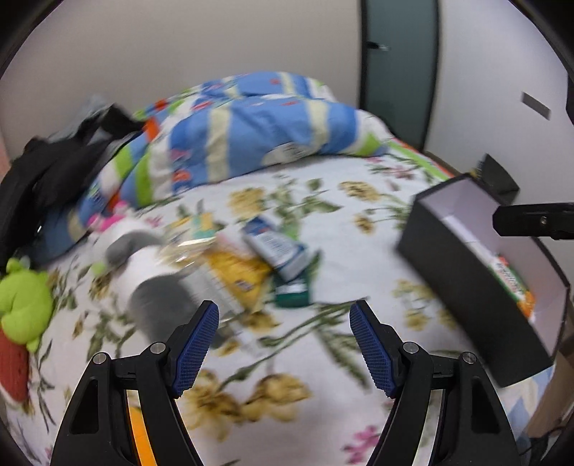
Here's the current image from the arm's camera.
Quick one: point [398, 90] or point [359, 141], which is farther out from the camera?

point [398, 90]

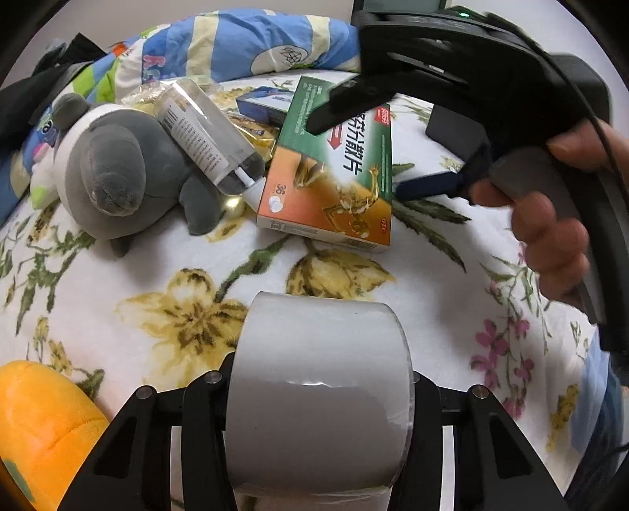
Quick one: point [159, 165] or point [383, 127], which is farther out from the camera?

point [383, 127]

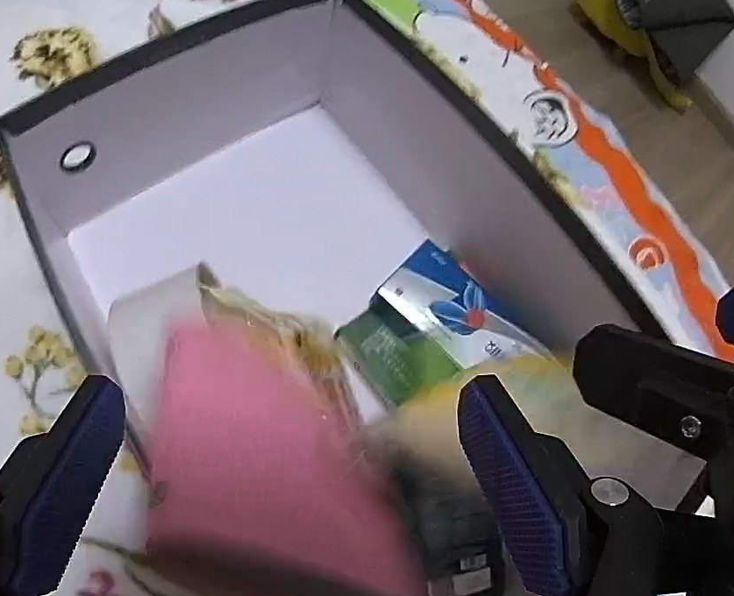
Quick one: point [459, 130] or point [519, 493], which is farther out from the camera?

point [459, 130]

